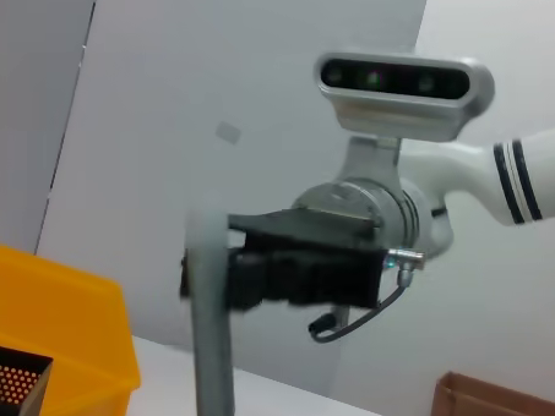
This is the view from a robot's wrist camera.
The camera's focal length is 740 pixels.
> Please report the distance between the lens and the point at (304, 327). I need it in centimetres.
Around 94.4 centimetres.
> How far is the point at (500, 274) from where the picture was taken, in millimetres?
Somewhere near 2865 millimetres.
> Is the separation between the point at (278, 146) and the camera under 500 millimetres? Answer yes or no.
no
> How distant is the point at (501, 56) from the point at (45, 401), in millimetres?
2430 millimetres or so.
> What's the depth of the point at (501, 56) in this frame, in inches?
104.4 inches, roughly.
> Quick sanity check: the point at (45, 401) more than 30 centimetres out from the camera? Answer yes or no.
yes
